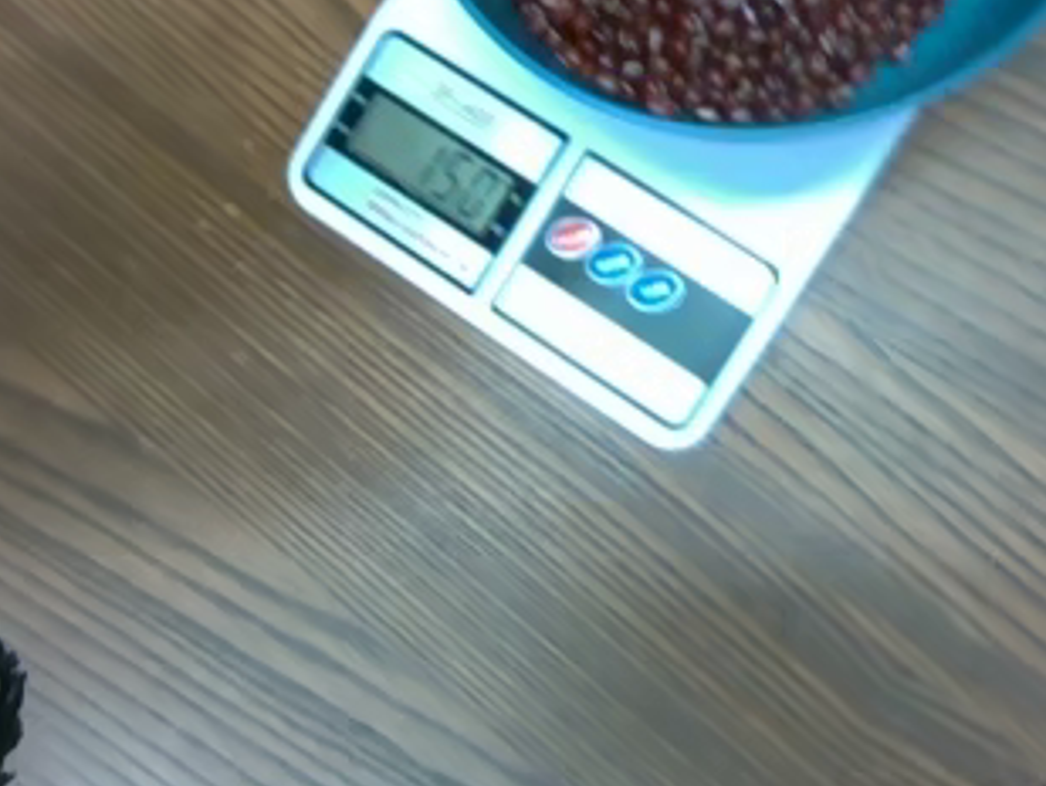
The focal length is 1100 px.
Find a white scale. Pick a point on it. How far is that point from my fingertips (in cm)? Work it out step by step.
Where the fingertips would meet: at (553, 697), depth ~ 9.5 cm
White scale: at (614, 235), depth ~ 32.1 cm
Forward = object depth - fingertip depth = 32.1 - 9.5 = 22.6 cm
Right of the fingertips ~ 1.7 cm
Down from the fingertips ~ -5.2 cm
Straight-line distance = sqrt(forward**2 + right**2 + down**2) = sqrt(22.6**2 + 1.7**2 + (-5.2)**2) = 23.3 cm
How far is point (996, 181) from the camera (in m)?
0.326
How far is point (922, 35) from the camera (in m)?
0.289
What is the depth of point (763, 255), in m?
0.312
